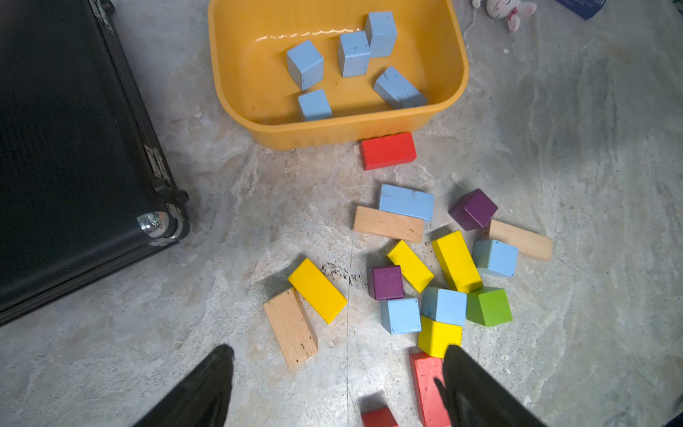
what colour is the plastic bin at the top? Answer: yellow-orange
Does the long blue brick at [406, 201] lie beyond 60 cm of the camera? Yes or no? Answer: no
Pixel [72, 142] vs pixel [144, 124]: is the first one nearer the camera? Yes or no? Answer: yes
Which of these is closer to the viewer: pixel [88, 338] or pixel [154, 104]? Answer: pixel [88, 338]
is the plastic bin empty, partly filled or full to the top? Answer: partly filled
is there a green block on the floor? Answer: yes
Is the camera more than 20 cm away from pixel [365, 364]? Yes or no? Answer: yes
